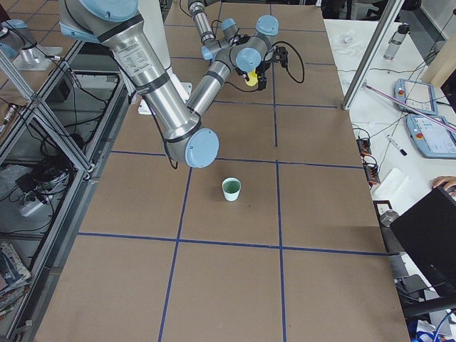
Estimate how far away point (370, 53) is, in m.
1.160
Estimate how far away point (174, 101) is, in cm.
69.7
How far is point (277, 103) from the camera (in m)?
1.473
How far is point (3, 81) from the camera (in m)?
1.610
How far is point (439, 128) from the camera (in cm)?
147.9
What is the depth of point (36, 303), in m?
1.662
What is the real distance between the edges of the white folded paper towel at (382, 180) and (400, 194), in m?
0.100
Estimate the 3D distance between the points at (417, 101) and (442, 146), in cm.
50.0
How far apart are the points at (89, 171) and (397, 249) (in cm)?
215.0
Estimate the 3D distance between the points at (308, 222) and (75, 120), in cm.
216.9
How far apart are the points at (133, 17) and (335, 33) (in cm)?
200.2
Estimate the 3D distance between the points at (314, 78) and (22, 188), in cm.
220.3
